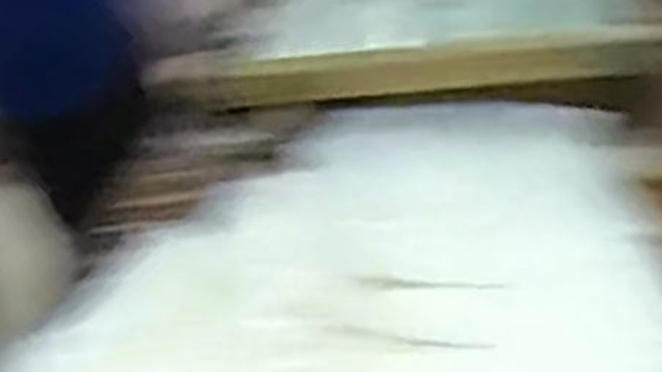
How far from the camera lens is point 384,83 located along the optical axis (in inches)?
47.28

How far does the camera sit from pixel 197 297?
32.40 inches

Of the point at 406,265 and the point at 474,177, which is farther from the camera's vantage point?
the point at 474,177

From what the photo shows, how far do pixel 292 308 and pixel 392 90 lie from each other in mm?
433

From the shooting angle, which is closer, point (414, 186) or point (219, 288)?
point (219, 288)

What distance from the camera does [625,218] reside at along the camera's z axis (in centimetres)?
95.4

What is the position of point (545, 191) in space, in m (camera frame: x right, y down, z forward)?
(0.181, 0.005, 0.988)

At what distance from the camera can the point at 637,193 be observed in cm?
97.8

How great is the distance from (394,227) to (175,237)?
6.93 inches

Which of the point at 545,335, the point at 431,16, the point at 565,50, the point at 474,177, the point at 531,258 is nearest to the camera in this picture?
the point at 545,335

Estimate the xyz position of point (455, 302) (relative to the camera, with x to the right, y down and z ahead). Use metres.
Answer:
(0.090, 0.084, 0.854)

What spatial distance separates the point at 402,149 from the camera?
3.480 feet

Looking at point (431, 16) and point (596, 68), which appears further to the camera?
point (431, 16)

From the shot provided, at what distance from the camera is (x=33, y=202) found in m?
2.349

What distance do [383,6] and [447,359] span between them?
0.698 m

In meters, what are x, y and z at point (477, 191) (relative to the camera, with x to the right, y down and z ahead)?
(0.122, 0.005, 0.982)

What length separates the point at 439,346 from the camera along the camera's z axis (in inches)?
31.78

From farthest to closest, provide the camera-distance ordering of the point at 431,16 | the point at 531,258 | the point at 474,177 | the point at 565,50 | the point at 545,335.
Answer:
the point at 431,16 > the point at 565,50 > the point at 474,177 > the point at 531,258 > the point at 545,335

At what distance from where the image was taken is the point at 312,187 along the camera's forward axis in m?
1.009

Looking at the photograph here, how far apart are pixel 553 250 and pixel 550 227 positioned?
0.034 meters

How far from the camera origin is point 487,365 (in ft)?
2.613

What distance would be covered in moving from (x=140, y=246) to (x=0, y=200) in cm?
138.2

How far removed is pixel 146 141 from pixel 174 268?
369mm
